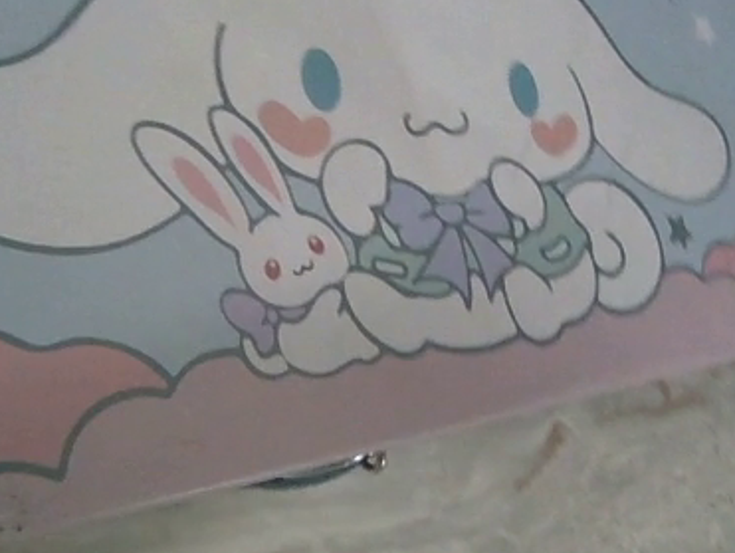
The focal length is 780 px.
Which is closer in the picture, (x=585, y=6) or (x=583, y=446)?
(x=585, y=6)

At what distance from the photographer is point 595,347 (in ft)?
0.371

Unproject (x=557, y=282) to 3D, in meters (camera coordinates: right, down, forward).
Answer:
(0.027, 0.001, 0.111)

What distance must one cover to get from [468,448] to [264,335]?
0.376ft

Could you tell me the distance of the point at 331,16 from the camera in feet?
0.325

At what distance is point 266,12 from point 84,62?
0.024 meters

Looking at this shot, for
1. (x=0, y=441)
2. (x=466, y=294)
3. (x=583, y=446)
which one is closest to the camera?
(x=0, y=441)

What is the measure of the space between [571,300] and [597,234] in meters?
0.012

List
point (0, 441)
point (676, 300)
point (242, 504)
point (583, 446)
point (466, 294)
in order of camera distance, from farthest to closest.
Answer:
point (583, 446)
point (242, 504)
point (676, 300)
point (466, 294)
point (0, 441)

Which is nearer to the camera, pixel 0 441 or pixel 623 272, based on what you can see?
pixel 0 441

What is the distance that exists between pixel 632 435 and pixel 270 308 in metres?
0.163

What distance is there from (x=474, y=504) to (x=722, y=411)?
0.331 feet

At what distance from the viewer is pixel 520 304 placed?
0.107 metres

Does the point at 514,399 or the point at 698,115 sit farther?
the point at 698,115

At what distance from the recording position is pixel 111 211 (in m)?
0.081

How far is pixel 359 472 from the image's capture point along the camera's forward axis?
0.569 feet

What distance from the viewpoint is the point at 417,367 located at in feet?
0.319

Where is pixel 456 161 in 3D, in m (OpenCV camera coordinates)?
(0.012, -0.016, 0.105)

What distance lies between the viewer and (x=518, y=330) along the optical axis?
0.106 metres

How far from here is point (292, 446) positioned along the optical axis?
0.088 meters

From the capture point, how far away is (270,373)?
0.087m

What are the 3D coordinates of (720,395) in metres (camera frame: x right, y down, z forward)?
(0.109, 0.037, 0.244)

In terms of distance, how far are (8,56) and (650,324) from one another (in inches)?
3.74
